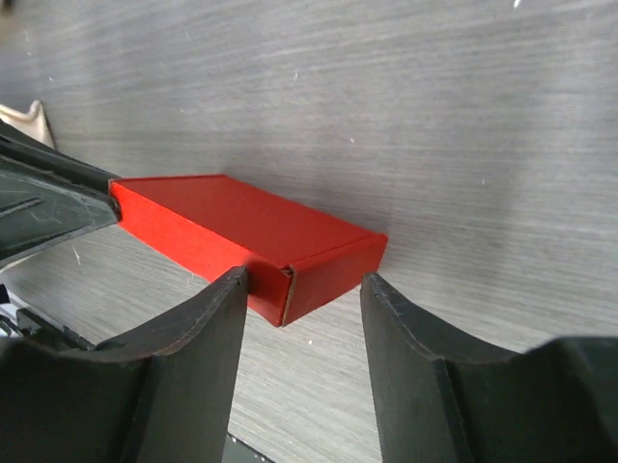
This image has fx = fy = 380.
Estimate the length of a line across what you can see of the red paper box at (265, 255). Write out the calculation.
Physical size: about 12.9 cm
Edges: (118, 201), (351, 288)
Size in pixels = sqrt((351 - 118)^2 + (288 - 201)^2) = 249 px
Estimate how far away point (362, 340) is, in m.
0.218
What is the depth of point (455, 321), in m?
0.185
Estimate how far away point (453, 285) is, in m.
0.183
